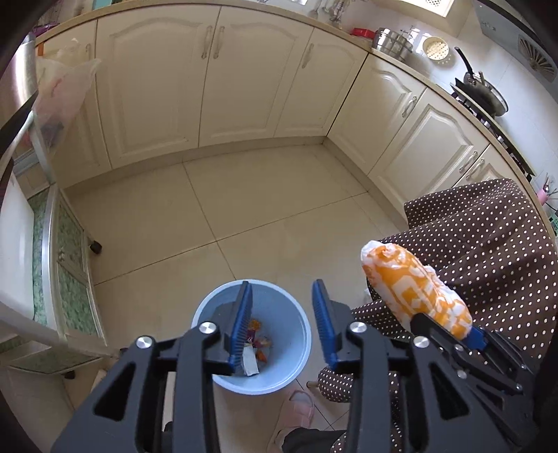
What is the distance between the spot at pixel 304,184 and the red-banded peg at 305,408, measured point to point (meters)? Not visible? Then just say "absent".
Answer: absent
Point to a blue bin. Not visible? Then just say "absent".
Answer: 252,337
